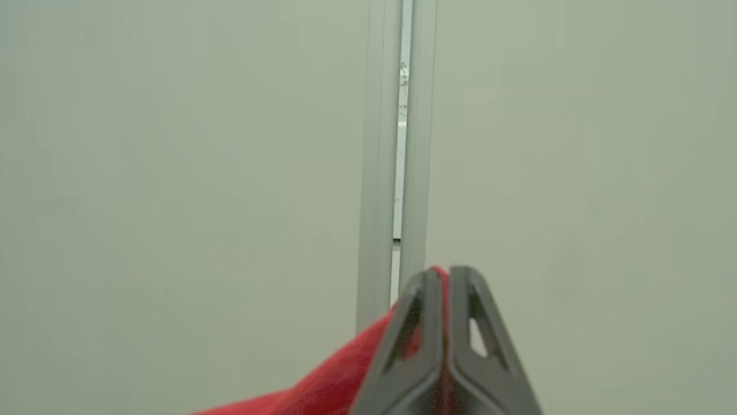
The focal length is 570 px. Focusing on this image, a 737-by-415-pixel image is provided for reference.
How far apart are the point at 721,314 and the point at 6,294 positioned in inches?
36.01

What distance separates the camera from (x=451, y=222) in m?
0.644

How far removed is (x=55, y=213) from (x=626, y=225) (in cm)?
74.3

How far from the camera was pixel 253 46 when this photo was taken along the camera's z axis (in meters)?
0.756

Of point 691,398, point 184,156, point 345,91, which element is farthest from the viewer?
point 184,156

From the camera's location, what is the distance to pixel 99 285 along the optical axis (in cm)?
78.4

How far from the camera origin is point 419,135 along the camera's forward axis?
0.672 metres

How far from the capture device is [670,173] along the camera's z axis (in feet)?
1.866

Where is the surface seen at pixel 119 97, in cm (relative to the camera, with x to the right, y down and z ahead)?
(-33.8, -14.9, 81.5)

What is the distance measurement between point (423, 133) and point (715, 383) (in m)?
0.411

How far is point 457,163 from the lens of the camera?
651 millimetres

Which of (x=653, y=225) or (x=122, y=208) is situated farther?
(x=122, y=208)

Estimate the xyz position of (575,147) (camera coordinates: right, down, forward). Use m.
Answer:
(0.225, -0.065, 0.607)

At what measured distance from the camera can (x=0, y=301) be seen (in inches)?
32.90

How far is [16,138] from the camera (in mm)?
864

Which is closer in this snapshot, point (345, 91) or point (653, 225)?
point (653, 225)

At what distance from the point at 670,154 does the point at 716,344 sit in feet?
0.657

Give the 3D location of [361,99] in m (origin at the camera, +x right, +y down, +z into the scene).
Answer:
(-0.008, -0.129, 0.699)

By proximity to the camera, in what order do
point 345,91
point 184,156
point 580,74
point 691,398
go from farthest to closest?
point 184,156, point 345,91, point 580,74, point 691,398

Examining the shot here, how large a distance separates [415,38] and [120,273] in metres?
0.487

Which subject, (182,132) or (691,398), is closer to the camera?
(691,398)

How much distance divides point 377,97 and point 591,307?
347 millimetres

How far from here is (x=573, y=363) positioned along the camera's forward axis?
578 millimetres
